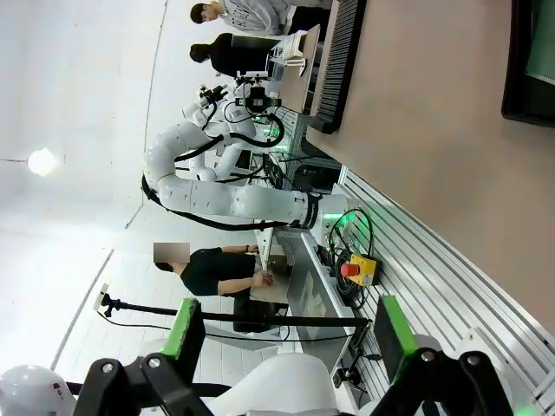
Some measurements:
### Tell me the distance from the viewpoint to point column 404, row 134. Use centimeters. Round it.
~54 centimeters

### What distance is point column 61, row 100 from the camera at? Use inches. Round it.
~161 inches

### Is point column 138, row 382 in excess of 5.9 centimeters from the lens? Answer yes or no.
yes

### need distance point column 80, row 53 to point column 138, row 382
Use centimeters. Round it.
~549 centimeters

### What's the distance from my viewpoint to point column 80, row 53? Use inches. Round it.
~149 inches

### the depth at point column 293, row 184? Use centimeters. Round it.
~220 centimeters

